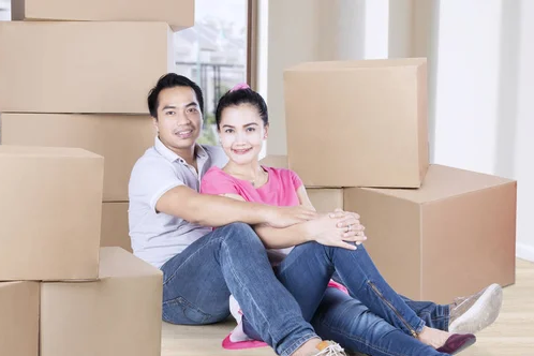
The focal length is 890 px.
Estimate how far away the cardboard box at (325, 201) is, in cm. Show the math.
Edges: (308, 197), (343, 197)
Real size: about 10.2 cm
Size in pixels = 343 - 308 = 35 px
Depth = focal length * real size / size in pixels = 890 * 10.2 / 35 = 259.4 cm
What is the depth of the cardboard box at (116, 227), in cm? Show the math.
Edges: (116, 202), (116, 246)
Real size: about 13.8 cm
Size in pixels = 246 - 202 = 44 px
Depth = focal length * real size / size in pixels = 890 * 13.8 / 44 = 279.1 cm
